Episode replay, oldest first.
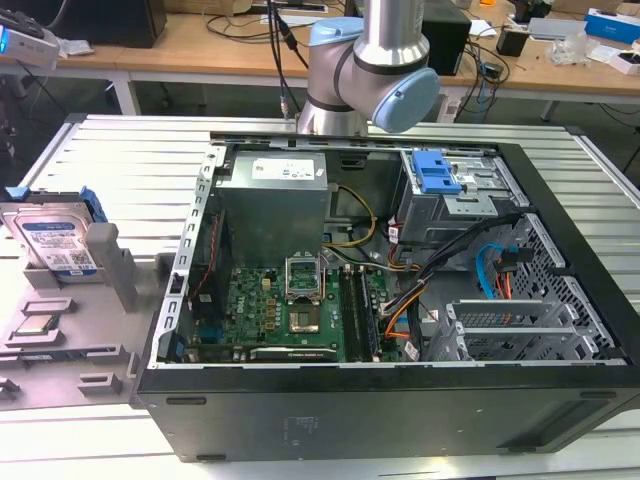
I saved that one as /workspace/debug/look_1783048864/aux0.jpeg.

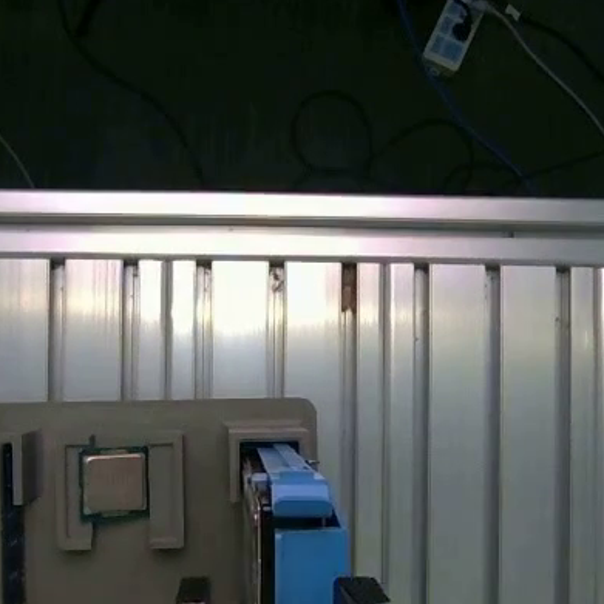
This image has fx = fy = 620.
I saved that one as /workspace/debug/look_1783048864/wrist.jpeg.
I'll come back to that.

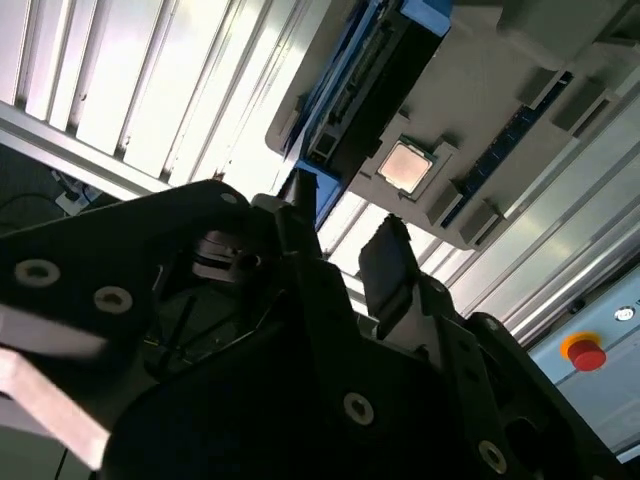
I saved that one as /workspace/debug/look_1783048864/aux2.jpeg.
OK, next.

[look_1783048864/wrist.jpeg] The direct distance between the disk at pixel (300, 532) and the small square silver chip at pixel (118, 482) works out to 15.9 cm.
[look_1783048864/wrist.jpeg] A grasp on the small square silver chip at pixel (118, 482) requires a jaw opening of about 3.2 cm.
